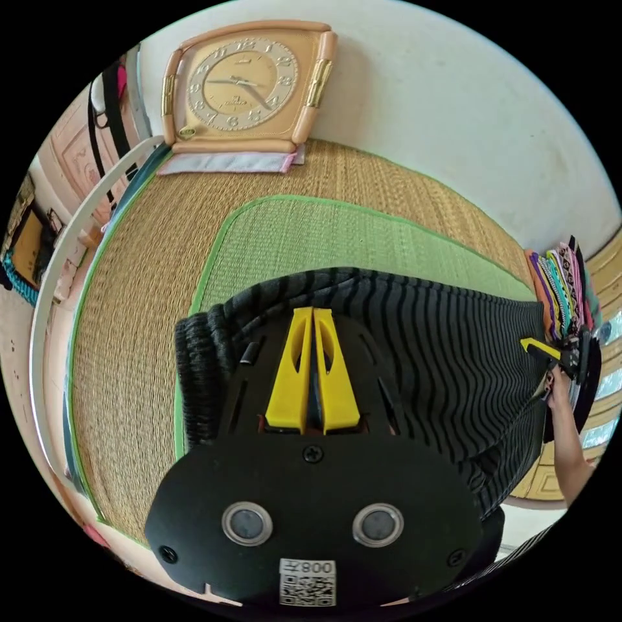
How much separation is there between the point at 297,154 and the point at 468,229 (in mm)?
448

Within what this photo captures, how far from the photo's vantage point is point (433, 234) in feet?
0.951

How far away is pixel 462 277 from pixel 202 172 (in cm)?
53.9

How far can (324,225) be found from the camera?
24.5 cm

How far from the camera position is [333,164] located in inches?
11.61

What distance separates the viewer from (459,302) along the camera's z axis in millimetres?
234

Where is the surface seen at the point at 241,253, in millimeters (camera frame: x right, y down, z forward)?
(-93, -81, 212)

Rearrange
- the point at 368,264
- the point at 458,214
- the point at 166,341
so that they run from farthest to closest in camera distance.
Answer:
the point at 458,214 > the point at 368,264 > the point at 166,341

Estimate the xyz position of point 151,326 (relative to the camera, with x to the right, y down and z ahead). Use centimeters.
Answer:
(-19.9, 1.1, 16.8)

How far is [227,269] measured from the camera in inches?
8.02

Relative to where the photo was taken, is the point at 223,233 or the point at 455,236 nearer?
the point at 223,233

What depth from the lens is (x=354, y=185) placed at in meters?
0.284

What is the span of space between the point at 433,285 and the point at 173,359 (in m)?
0.340

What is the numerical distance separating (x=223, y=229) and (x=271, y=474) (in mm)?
269

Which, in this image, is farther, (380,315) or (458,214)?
(458,214)

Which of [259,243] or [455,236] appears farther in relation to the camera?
[455,236]

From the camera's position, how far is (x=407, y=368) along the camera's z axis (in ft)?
0.602

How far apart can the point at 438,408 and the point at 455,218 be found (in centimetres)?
43.9

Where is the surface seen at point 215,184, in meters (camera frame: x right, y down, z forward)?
(-0.172, -0.229, 0.238)

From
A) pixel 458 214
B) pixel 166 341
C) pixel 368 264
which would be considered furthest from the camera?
pixel 458 214

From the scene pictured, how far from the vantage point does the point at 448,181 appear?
14.14 inches

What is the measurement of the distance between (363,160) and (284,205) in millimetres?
260

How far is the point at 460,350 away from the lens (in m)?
0.217
